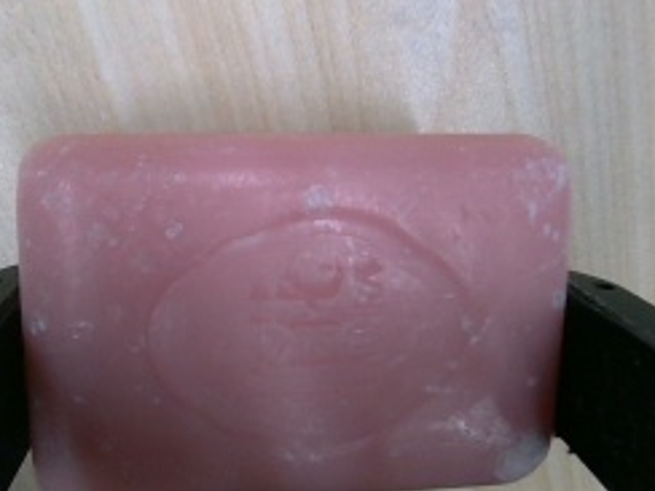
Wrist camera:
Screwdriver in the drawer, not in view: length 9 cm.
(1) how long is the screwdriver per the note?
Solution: The note gives the screwdriver's length as 9 cm.
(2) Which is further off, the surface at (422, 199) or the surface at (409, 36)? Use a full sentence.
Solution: As for the surface at (422, 199) and the surface at (409, 36), the farther away is the surface at (409, 36).
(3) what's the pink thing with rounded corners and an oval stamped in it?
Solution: a bar of soap
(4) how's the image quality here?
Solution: It's soft and a bit grainy, so fine detail is hard to make out.
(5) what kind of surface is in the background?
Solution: It's a pale surface with a wood grain look.
